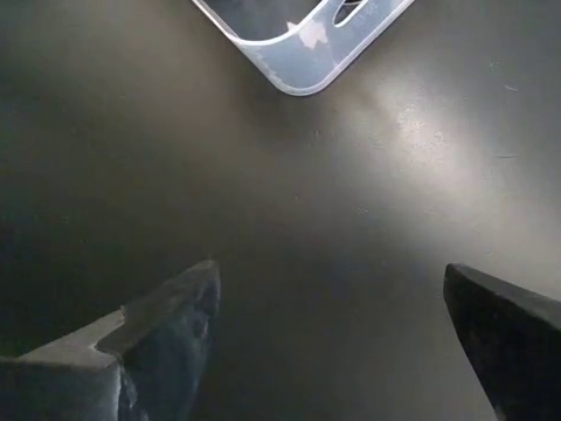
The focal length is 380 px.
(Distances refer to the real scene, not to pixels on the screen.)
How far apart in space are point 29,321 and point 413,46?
315 millimetres

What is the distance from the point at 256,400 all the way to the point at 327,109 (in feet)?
0.601

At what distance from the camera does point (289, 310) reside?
22.9cm

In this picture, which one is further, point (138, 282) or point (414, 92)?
point (138, 282)

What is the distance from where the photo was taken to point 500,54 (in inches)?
8.17

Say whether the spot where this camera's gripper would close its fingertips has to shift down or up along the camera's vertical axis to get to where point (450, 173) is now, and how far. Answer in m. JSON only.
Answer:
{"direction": "up", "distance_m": 0.040}

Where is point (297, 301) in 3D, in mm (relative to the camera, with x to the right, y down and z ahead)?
(11, 55, 228)

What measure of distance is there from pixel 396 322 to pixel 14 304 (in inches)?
10.47

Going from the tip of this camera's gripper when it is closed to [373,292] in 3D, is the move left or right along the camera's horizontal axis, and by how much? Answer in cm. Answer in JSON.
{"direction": "right", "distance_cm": 3.8}

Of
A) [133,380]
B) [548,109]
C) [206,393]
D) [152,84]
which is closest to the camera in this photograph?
[133,380]

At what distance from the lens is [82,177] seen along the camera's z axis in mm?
273

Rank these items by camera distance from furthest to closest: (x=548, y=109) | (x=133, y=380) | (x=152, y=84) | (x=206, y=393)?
(x=152, y=84) > (x=206, y=393) > (x=548, y=109) > (x=133, y=380)

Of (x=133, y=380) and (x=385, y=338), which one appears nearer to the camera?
(x=133, y=380)

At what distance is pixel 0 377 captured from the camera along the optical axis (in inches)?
1.54

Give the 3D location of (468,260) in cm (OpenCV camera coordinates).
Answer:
(10.4, 2.8, 20.5)

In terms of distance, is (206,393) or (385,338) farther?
(206,393)

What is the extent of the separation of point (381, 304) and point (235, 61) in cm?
17.9

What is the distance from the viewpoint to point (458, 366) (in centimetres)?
20.2

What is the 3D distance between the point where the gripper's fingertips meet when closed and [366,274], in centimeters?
11.7

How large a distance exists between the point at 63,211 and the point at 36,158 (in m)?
0.046

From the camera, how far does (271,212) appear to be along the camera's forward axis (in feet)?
0.774

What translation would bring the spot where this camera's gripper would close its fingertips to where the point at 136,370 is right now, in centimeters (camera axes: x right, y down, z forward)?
(-4.0, 0.8, -4.4)

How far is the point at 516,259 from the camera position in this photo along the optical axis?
0.199 m

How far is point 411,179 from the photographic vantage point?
21.6 cm

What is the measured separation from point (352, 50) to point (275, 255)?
132 millimetres

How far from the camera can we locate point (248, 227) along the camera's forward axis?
23.9cm

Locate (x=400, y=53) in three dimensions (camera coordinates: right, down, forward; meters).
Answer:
(0.072, -0.094, 0.223)
